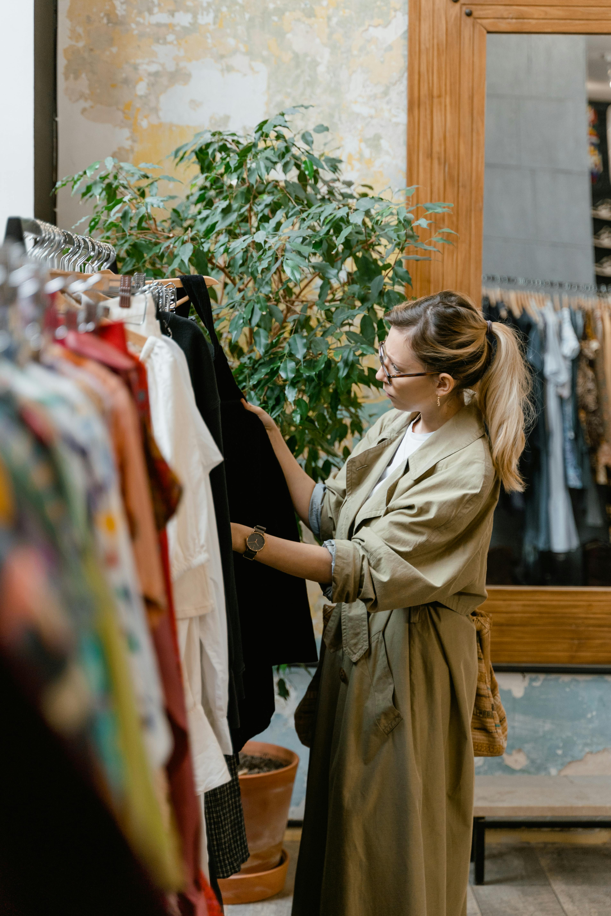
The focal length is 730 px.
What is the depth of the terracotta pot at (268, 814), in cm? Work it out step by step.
Edge pixels: (272, 744), (255, 872)
Physical span ≈ 37.8 cm
Span in the image = √((272 - 255)² + (872 - 744)²) = 129 px
Distance = focal length · physical span / span in the image = 730 · 37.8 / 129 = 213.9 cm
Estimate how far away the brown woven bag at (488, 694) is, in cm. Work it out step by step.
Edge pixels: (488, 614), (487, 756)
Physical span ≈ 34.1 cm
Span in the image = √((488 - 487)² + (756 - 614)²) = 142 px
Distance = focal length · physical span / span in the image = 730 · 34.1 / 142 = 175.3 cm
